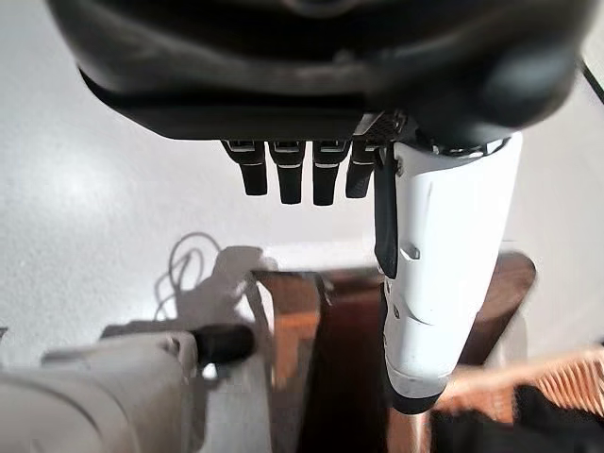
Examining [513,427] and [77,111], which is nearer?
[513,427]

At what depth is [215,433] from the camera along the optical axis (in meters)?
0.51

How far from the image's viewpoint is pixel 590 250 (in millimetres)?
954

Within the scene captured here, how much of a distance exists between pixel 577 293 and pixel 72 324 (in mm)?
1215

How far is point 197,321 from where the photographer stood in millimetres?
550

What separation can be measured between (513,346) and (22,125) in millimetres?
1161

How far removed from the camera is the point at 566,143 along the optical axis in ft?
3.52

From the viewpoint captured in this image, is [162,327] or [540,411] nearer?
[540,411]

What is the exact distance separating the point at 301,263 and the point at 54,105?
1.866ft

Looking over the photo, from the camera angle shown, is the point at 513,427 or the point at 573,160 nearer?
the point at 513,427

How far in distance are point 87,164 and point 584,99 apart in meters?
1.63

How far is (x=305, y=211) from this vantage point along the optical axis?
0.69 metres

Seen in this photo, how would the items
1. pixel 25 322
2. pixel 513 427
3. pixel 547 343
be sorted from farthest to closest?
pixel 547 343 > pixel 25 322 > pixel 513 427

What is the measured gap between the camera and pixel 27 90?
0.58 meters

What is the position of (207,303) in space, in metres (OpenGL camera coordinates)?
(-0.191, -0.149, -0.565)

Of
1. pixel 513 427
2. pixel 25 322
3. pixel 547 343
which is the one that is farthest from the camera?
pixel 547 343

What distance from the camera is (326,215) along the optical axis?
70.2 cm

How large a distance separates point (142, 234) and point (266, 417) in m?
0.40

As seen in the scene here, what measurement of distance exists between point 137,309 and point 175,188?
0.23 metres

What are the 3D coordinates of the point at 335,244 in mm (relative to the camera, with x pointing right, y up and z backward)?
(54, -50, -686)

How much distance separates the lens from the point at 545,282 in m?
0.86

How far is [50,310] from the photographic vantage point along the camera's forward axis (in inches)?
19.29

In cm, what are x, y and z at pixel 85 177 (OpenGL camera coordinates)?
(-41.5, 8.2, -56.4)
